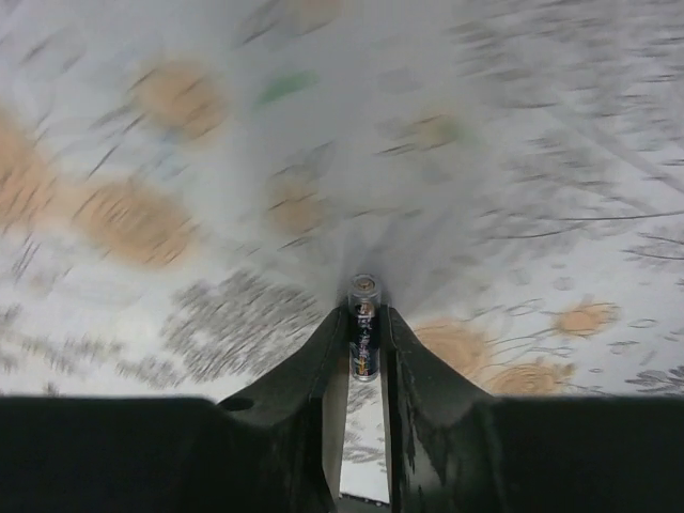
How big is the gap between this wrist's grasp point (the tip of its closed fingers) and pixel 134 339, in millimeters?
77

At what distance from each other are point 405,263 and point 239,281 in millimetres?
50

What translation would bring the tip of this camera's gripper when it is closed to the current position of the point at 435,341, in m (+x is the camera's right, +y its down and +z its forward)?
(0.025, 0.009, 0.009)

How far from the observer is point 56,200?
121mm

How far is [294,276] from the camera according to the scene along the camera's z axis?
13.8 cm

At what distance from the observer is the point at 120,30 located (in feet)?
0.314

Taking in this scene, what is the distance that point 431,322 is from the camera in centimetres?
15.2

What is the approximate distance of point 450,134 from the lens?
11.0 cm

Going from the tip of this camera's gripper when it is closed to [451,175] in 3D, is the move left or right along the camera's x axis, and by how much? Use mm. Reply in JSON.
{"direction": "right", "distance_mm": 21}

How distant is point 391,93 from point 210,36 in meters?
0.040

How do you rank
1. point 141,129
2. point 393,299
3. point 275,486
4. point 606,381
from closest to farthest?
1. point 275,486
2. point 141,129
3. point 393,299
4. point 606,381

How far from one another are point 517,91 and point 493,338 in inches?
3.40

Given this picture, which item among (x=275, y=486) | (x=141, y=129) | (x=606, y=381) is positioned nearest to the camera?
(x=275, y=486)

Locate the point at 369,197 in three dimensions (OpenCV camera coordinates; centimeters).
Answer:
(0.7, -1.5, 12.1)

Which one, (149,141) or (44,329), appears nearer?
(149,141)

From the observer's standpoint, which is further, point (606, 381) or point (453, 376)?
point (606, 381)

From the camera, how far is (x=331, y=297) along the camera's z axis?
0.144m

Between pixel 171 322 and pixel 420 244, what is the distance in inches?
3.27

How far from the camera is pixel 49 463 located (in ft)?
0.105

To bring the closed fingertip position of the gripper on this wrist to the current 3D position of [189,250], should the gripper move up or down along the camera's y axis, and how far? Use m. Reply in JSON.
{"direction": "up", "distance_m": 0.022}

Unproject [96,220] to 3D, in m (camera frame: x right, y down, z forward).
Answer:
(-0.065, -0.009, 0.125)

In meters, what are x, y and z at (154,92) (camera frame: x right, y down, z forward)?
(-0.041, -0.036, 0.104)

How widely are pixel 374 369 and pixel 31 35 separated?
0.128 meters

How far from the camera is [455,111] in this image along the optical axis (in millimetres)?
106

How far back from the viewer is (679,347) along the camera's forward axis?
0.531 feet

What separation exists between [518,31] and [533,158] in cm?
3.1
